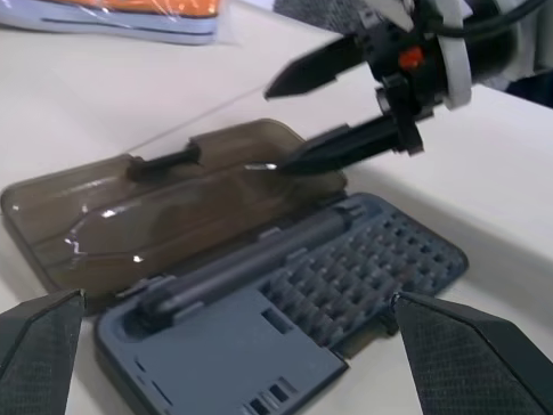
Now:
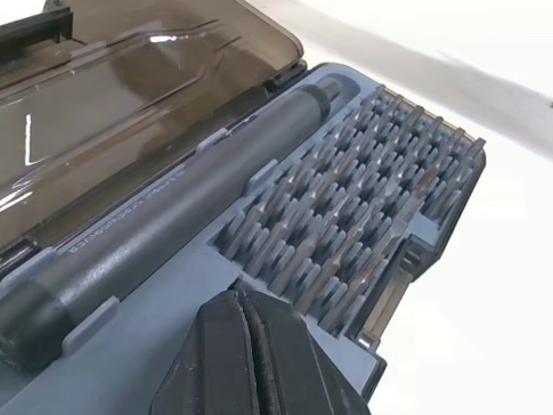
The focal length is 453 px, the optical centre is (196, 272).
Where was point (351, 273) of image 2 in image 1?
moved
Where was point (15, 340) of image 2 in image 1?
moved
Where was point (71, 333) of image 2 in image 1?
moved
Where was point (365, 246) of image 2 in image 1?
moved
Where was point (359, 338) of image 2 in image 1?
on the gripper
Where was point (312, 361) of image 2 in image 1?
on the gripper
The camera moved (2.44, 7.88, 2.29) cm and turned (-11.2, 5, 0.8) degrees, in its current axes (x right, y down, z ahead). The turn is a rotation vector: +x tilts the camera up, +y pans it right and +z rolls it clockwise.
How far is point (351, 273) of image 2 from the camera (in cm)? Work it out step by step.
In image 1: it moved, so can't triangulate
Depth ≈ 12.2 cm
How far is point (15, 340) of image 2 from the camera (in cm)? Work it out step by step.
In image 1: it moved, so can't triangulate
Depth ≈ 8.9 cm
